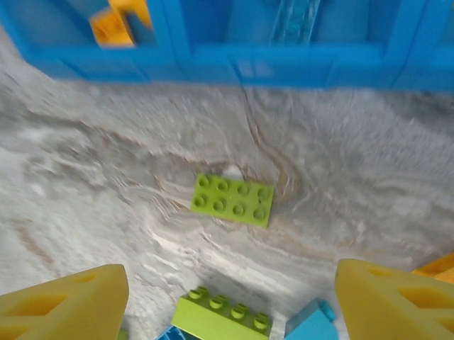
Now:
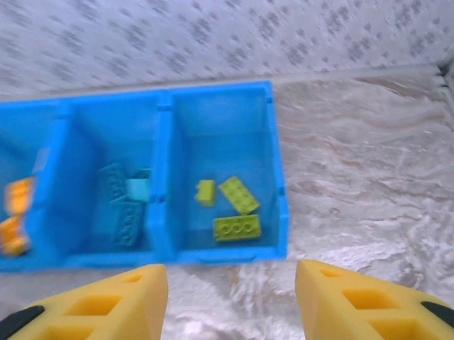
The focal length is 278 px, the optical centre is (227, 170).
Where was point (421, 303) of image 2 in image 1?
on the gripper
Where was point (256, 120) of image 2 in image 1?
out of view
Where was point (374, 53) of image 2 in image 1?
out of view
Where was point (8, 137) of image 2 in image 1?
out of view
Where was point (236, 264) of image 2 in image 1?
out of view
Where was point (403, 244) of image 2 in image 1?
out of view
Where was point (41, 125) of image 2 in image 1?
out of view
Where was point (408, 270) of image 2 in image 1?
out of view
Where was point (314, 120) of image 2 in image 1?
out of view
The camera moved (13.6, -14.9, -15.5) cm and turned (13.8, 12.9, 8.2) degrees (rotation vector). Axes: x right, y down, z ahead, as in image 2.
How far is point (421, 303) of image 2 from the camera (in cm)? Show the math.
Same point in image 1: it moves with the camera, so can't triangulate
Depth by eye ≈ 6.2 cm
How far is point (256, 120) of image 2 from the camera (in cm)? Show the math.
Same point in image 1: out of view, so can't triangulate
Depth by eye ≈ 45.0 cm
